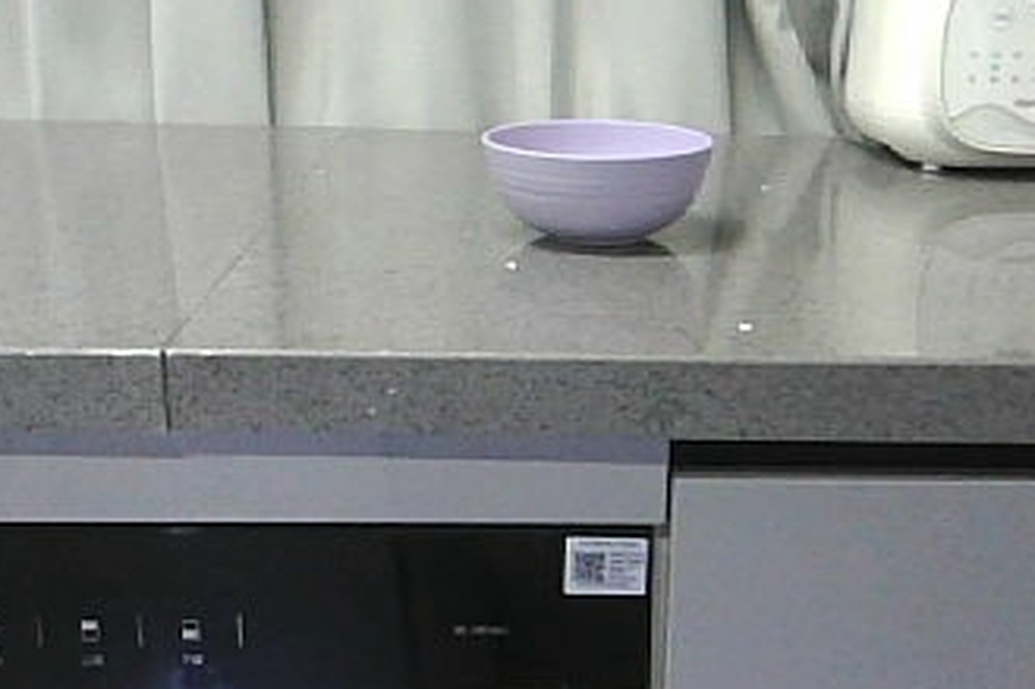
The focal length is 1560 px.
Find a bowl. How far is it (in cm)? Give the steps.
Location: (599, 177)
Opposite edges: (495, 182), (703, 182)
Apparent span = 703 − 495 = 208 px
True span ≈ 11.7 cm
Depth = focal length × true span / apparent span = 1560 × 11.7 / 208 = 87.8 cm
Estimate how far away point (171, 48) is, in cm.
127.5
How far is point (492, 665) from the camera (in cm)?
76.5
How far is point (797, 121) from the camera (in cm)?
131.1
